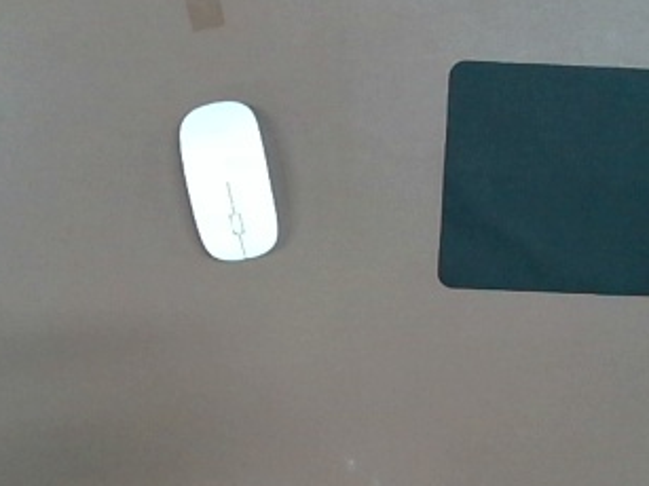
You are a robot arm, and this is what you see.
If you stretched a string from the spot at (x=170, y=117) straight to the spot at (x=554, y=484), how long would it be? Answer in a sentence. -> The distance from the spot at (x=170, y=117) to the spot at (x=554, y=484) is 39.7 centimetres.
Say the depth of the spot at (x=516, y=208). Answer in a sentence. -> The camera sees the spot at (x=516, y=208) at a depth of 59.9 centimetres.
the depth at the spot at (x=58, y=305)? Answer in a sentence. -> The distance between the lens and the spot at (x=58, y=305) is 60.1 centimetres.
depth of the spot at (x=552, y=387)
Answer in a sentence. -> The scene depth at the spot at (x=552, y=387) is 61.3 centimetres.
